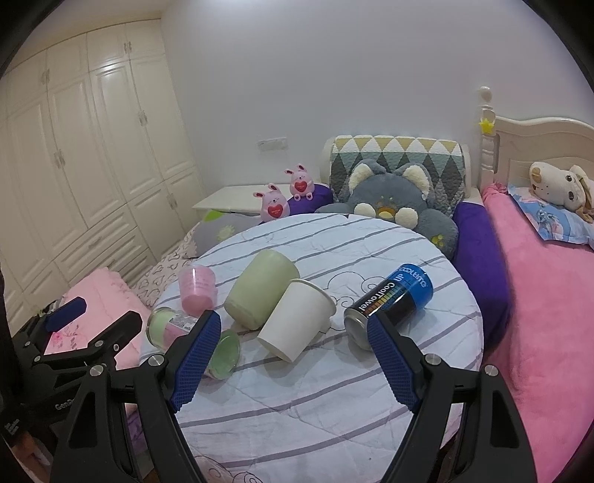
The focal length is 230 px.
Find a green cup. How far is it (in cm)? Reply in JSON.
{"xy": [258, 289], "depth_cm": 30.3}
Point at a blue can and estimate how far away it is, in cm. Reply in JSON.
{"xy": [407, 289], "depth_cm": 24.2}
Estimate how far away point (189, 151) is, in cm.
187.5
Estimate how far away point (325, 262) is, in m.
0.411
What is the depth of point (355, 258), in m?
0.398
